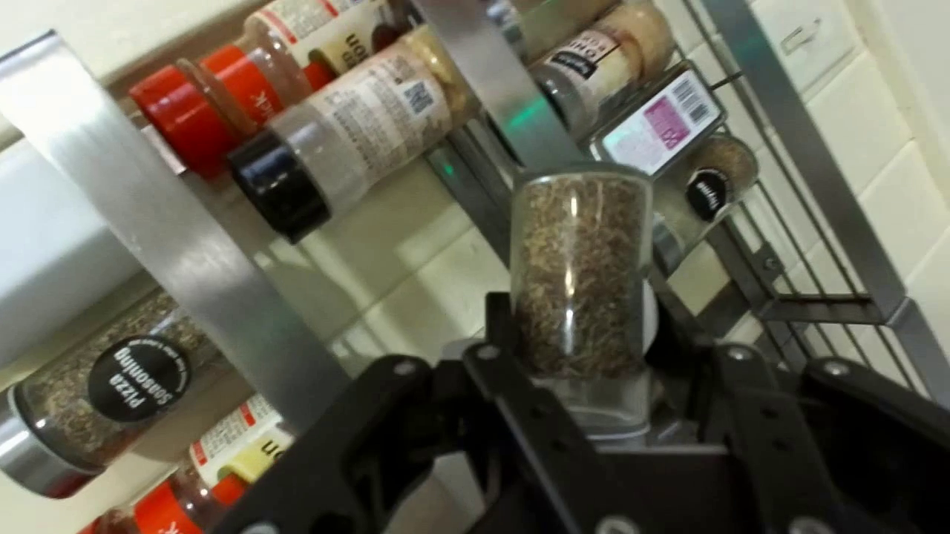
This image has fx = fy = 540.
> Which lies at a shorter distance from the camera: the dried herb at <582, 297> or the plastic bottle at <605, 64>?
the dried herb
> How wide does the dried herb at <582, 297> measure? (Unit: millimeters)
37 mm
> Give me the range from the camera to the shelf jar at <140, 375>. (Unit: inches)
7.5 in
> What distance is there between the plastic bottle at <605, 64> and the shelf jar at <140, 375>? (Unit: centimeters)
24.6 cm
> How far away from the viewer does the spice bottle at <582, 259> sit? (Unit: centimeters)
14.9 cm
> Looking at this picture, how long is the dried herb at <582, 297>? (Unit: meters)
0.056 m
